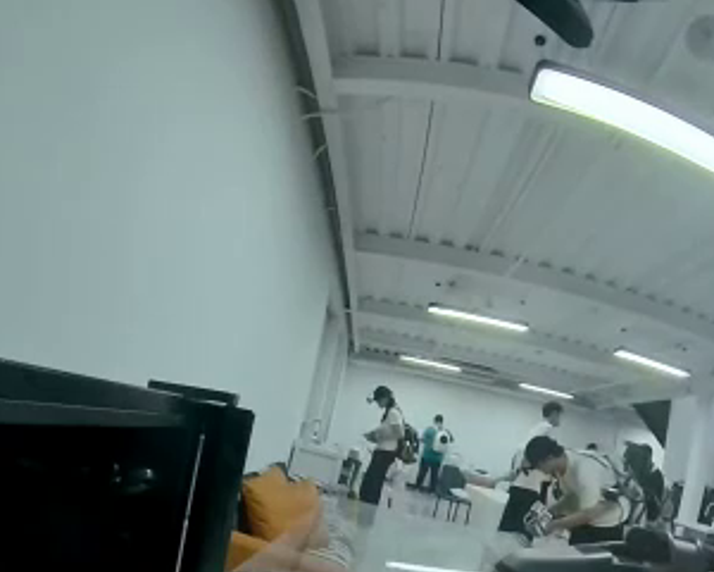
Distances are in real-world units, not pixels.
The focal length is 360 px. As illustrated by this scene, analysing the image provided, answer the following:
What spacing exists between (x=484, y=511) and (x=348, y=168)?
3.91m

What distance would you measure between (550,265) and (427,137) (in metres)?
1.86

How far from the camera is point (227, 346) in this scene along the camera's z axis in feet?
4.37

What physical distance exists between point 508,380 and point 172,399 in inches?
212.41

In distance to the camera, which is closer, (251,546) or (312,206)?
(251,546)

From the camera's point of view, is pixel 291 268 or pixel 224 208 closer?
pixel 224 208

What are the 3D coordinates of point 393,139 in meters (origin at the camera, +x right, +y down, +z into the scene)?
(0.254, -0.932, 2.423)

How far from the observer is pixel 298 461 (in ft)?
9.44

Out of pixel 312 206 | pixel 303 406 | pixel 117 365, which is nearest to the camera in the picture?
pixel 117 365

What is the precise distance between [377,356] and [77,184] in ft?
15.05

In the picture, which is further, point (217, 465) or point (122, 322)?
point (122, 322)

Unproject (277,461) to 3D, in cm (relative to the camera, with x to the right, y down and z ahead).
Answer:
(-56.4, 130.9, 244.5)

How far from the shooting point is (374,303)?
15.372 ft

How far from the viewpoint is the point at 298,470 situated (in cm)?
285.6

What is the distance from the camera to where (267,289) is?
1.77 metres

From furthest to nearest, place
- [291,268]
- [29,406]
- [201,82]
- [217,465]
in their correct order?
1. [291,268]
2. [201,82]
3. [217,465]
4. [29,406]

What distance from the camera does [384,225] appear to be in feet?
11.04

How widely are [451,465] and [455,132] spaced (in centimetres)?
397.7

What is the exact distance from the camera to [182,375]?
99.5cm

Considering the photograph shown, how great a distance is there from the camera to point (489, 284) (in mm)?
3961

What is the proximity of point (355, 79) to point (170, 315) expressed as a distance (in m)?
1.50

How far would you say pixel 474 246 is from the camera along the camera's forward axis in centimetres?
342.7

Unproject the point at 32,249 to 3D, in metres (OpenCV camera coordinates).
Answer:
(-0.519, -0.103, 0.459)
